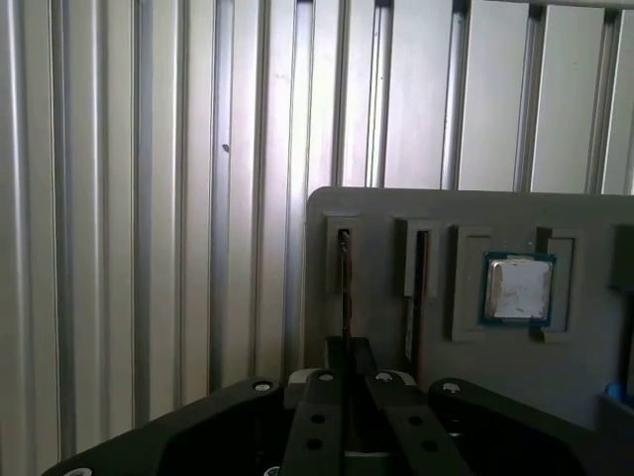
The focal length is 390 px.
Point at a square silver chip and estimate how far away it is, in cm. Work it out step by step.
Pixel: (518, 280)
Edge pixels: (486, 286), (549, 288)
Size in pixels = √((549 - 486)² + (288 - 286)²) = 63 px
Real size ≈ 3.2 cm
Distance = focal length × real size / size in pixels = 390 × 3.2 / 63 = 19.8 cm
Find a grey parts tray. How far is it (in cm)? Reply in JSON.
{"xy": [556, 367], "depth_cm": 20.5}
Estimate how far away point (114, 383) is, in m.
0.208
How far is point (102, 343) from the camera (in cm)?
20.6
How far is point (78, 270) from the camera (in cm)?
20.1
